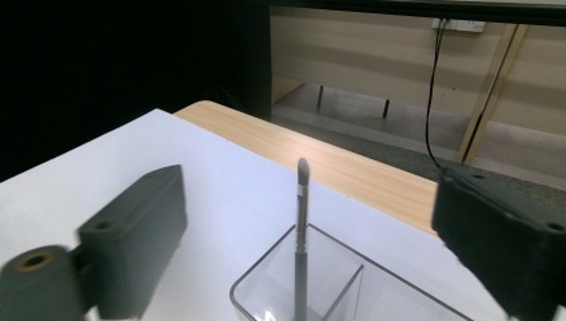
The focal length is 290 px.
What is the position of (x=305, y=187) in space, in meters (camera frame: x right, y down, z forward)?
(0.013, 0.016, 0.164)

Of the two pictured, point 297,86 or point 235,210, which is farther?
point 297,86

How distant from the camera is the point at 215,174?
37.2 centimetres

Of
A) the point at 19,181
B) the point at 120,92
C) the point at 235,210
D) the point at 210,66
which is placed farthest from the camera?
the point at 210,66

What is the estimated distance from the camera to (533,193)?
1210mm

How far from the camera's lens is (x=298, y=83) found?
7.053 feet

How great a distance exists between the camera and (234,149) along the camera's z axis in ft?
1.355

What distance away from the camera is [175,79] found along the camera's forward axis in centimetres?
97.9

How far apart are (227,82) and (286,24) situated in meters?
0.560

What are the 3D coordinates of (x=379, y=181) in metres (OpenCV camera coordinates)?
(0.125, 0.028, 0.373)

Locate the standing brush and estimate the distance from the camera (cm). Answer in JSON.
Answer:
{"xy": [303, 228], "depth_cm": 16.8}

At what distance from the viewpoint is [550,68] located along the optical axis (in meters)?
1.004

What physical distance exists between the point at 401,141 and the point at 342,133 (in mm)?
321

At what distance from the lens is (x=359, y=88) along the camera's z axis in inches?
57.32

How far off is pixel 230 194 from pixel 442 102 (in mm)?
1241

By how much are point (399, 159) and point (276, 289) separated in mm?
1427

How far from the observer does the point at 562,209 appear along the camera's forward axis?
3.730 ft

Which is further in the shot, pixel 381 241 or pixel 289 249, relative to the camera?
pixel 381 241
